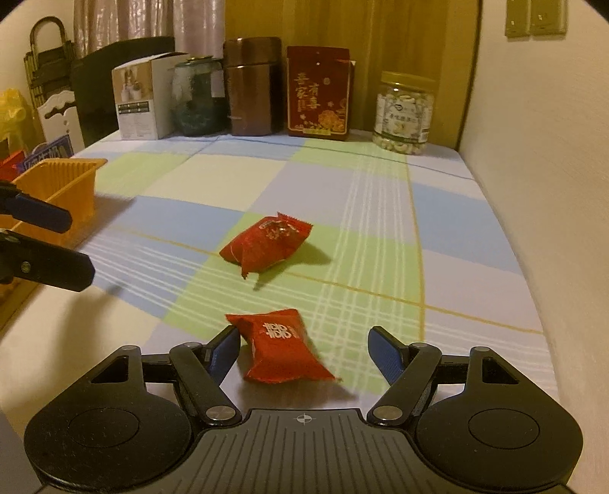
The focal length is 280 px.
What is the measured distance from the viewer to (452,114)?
459 millimetres

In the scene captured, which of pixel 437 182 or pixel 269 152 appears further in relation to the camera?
pixel 269 152

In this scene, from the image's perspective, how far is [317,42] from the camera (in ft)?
1.426

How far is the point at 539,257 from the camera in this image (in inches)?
8.17

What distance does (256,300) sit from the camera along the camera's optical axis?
20.1cm

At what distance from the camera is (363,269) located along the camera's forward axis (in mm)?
229

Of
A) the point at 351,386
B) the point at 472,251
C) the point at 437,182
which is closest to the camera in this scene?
the point at 351,386

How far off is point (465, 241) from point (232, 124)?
0.454 metres

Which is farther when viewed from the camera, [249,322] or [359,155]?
[359,155]

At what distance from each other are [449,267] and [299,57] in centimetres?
40.5

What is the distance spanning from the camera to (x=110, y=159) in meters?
0.446

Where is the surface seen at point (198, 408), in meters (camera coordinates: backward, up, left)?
(-0.059, -0.035, 0.025)

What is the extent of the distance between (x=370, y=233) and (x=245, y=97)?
37.2cm

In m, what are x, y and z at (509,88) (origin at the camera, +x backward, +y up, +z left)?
(-0.263, 0.245, -0.289)

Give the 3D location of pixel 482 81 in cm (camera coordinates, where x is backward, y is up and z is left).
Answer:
(-35.4, 32.3, -32.0)

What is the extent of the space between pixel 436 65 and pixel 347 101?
208 millimetres

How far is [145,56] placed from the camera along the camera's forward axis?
0.653m

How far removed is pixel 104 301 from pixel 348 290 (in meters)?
0.198

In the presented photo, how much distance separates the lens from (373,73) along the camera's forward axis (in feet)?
1.481

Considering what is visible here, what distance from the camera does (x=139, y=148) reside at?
48.0 centimetres

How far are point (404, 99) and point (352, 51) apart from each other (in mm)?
165

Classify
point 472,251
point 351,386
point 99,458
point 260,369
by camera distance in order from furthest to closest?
point 472,251 > point 351,386 > point 260,369 > point 99,458

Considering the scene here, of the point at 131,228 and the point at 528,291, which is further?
the point at 131,228
